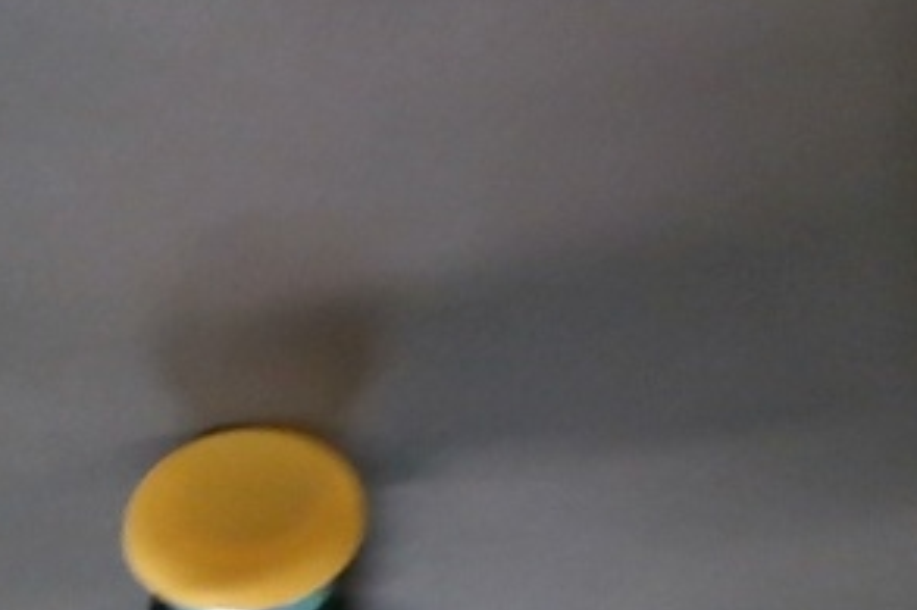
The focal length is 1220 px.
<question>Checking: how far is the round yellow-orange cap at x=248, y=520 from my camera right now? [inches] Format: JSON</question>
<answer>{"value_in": 7.7}</answer>
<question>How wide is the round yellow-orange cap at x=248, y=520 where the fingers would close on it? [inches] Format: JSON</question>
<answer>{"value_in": 1.5}</answer>
